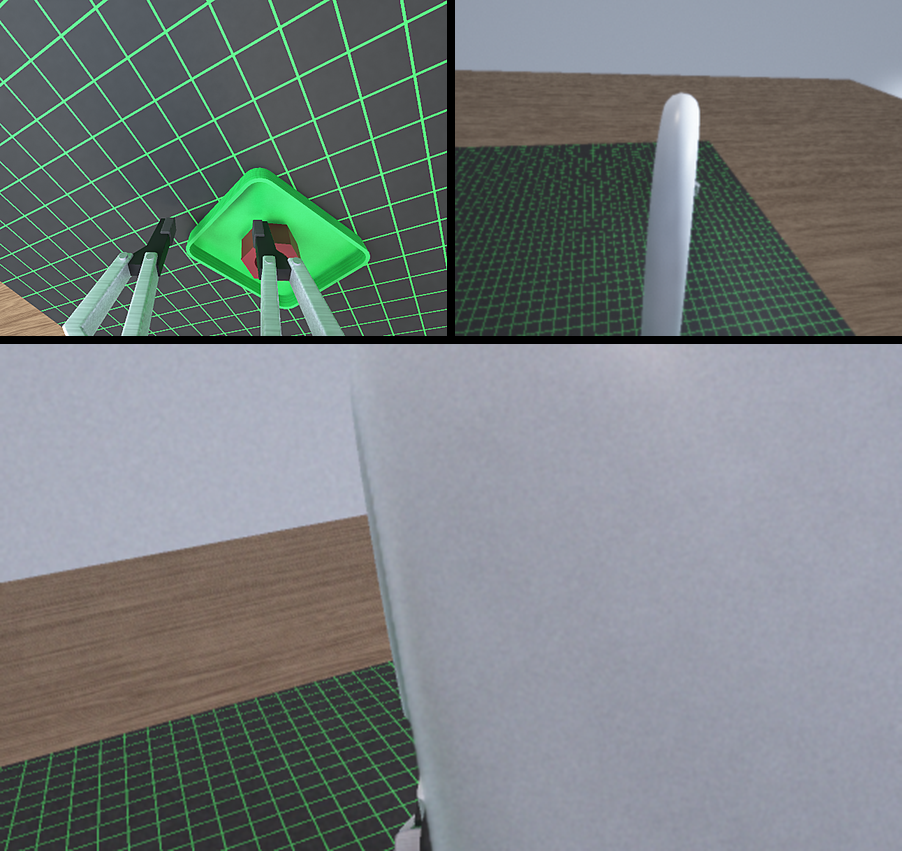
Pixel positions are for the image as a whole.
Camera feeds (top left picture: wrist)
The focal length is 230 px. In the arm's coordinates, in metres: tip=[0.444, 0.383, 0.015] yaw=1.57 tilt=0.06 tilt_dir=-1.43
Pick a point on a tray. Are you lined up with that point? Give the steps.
Tray: at (275, 208)
Going straight down, the gripper lands at: (215, 219)
Offset right in the image: about 0.043 m
Offset up in the image: about 0.004 m
Image right, in the arm's axes = (cos(yaw), sin(yaw)) = (cos(1.57), sin(1.57)) = (0.001, 1.000)
Image up, in the arm's axes = (-sin(yaw), cos(yaw)) = (-1.000, 0.001)
Move = offset right * image right + offset up * image up = 0.043 * (0.001, 1.000) + 0.004 * (-1.000, 0.001) = (-0.004, 0.043) m
Target = tip + move = (0.444, 0.383) + (-0.004, 0.043) = (0.440, 0.426) m
Length of the move = sqrt((-0.004)^2 + 0.043^2) = 0.043 m
Lined up (within 0.02 m)? 0.043 >= 0.02, so no
